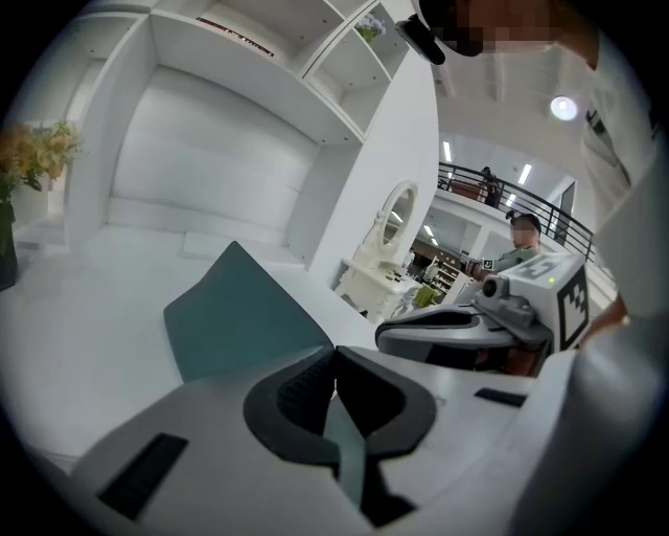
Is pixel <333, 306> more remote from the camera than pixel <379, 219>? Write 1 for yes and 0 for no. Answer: 0
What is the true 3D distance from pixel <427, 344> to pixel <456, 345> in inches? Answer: approx 0.8 in
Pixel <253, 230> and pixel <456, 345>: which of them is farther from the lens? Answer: Farther: pixel <253, 230>
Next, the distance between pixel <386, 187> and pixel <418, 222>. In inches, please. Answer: Somewhere around 41.4 in.
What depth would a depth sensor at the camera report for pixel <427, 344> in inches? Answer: It's roughly 3.7 in from the lens.
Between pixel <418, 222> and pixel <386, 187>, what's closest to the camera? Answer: Pixel <386, 187> is in front.
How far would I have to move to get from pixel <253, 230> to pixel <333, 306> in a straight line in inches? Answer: Around 17.8 in, point to point.
